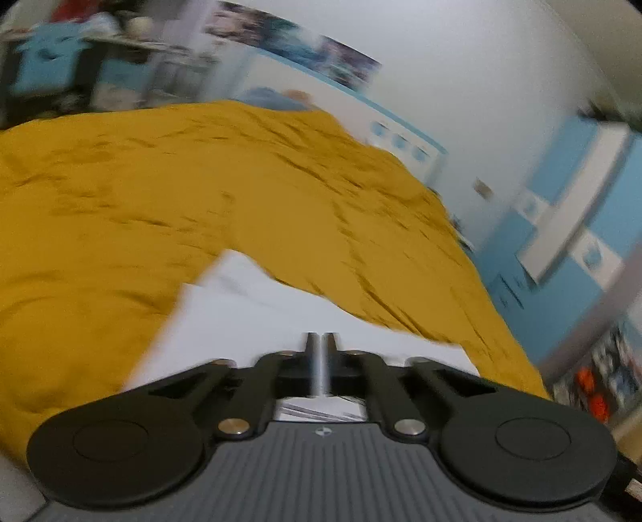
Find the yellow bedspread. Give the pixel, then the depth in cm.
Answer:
(161, 193), 47.3 cm

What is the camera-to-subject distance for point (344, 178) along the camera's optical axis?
1.282 metres

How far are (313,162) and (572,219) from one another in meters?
1.542

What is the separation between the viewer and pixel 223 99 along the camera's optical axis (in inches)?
66.40

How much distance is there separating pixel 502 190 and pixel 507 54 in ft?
3.400

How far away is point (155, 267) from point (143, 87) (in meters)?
1.738

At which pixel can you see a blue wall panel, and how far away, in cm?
[562, 241], 135.7 cm

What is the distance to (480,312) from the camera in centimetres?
77.9

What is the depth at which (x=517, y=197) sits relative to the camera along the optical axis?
184.6 centimetres

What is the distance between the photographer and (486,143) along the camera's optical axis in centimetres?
171.1

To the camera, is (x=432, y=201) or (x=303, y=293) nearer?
(x=303, y=293)

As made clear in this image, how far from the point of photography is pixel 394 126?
171.2cm

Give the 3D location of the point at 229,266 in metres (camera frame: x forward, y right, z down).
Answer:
(0.408, -0.131, 0.001)

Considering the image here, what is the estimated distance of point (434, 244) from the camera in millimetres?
1103

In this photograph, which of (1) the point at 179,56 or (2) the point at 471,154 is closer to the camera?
(1) the point at 179,56

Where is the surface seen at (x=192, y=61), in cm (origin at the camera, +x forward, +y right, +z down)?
(142.8, -81.9, -129.2)

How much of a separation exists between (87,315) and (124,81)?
1887 mm

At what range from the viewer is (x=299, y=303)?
1.396 ft

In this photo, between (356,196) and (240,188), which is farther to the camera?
(356,196)
